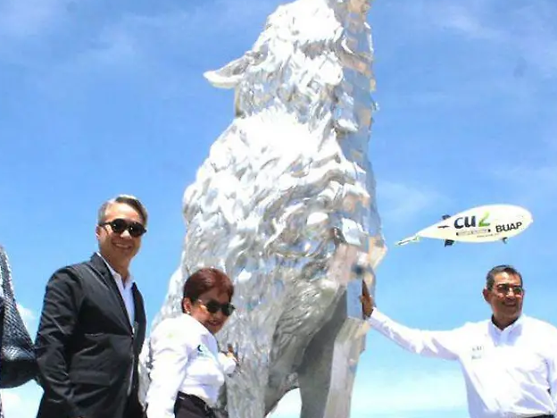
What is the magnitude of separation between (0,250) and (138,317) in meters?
0.62

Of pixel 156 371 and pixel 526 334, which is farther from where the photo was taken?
pixel 526 334

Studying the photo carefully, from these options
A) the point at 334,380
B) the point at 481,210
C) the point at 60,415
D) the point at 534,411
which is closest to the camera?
the point at 60,415

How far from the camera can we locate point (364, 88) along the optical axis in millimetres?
6173

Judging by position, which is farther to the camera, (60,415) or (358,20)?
(358,20)

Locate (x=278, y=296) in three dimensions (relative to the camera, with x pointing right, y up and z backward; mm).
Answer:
(-2, -491, -5713)

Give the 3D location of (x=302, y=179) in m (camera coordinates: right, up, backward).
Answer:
(0.13, 0.17, -5.73)

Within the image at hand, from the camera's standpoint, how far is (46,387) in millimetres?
3491

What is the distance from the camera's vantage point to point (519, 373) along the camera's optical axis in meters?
4.44

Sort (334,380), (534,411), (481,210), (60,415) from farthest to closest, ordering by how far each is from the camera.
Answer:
(481,210)
(334,380)
(534,411)
(60,415)

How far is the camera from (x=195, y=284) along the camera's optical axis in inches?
159

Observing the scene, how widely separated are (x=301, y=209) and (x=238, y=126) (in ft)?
2.57

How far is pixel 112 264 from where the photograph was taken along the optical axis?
3.90 metres

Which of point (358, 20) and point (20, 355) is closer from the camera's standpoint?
point (20, 355)

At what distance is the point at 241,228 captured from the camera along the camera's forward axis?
5.82 metres

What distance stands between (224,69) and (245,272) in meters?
1.46

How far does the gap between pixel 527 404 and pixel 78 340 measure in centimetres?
200

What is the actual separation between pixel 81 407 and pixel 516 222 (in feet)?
42.8

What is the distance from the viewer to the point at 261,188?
5792 millimetres

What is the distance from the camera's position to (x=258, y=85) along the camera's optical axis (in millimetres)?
6152

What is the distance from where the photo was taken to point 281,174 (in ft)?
18.9

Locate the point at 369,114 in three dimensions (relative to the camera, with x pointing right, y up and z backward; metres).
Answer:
(0.55, 0.57, -6.12)

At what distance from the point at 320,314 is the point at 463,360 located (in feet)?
4.18
